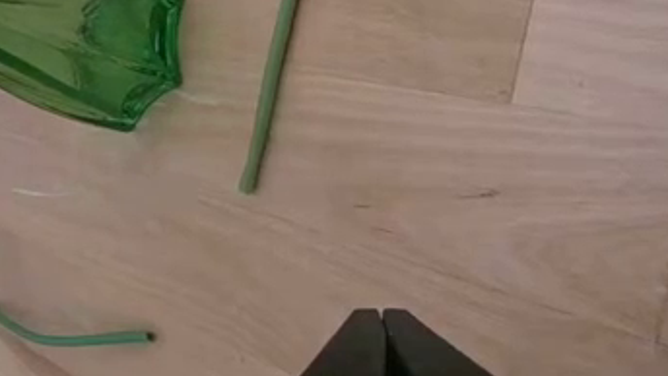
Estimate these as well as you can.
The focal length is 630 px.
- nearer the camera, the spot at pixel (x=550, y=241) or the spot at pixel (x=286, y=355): The spot at pixel (x=550, y=241)
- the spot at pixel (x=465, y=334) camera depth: 6.4in
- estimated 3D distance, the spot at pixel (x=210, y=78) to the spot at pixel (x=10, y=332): 6.6in
